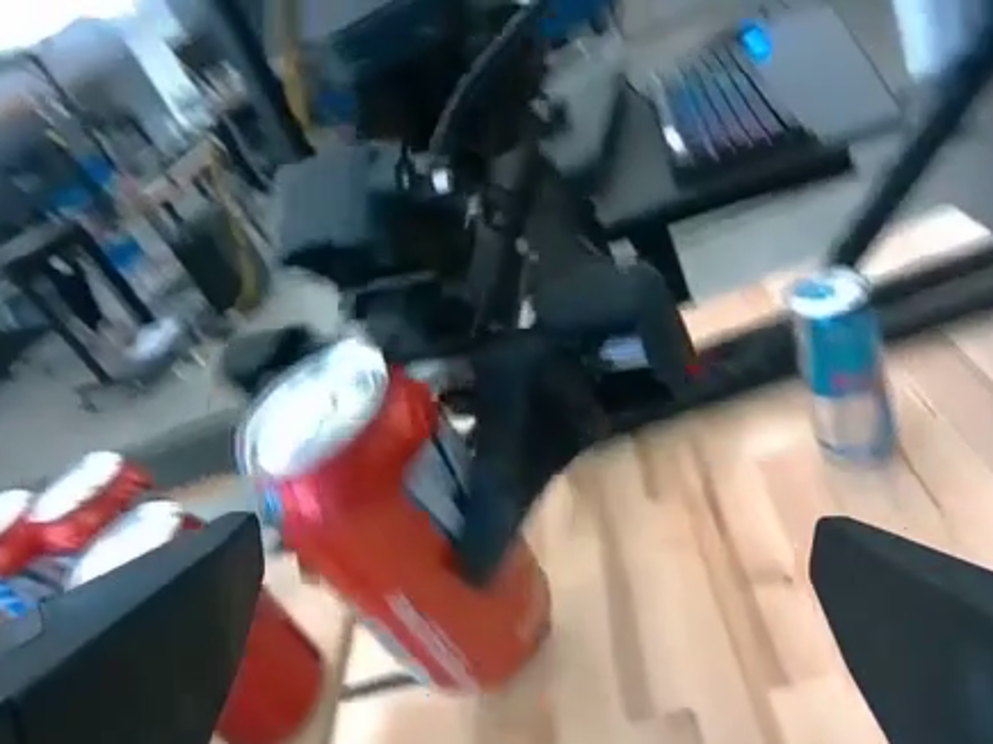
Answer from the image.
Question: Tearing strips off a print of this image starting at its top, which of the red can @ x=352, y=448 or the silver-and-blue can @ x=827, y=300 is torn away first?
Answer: the silver-and-blue can

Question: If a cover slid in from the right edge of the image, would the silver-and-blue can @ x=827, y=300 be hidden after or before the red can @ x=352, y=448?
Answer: before

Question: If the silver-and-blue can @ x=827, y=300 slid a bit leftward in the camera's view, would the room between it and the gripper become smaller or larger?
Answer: smaller

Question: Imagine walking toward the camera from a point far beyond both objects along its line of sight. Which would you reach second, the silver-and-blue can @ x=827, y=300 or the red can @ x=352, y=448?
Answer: the red can

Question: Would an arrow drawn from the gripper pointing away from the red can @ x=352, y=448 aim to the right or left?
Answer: right

